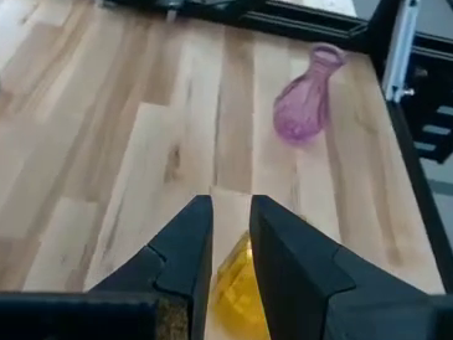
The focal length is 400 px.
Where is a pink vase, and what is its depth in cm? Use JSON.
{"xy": [303, 98], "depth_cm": 42.3}
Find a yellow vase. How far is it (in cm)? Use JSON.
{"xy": [237, 305], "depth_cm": 31.0}
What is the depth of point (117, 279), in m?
0.063
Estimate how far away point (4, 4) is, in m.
0.553
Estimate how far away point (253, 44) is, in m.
0.592
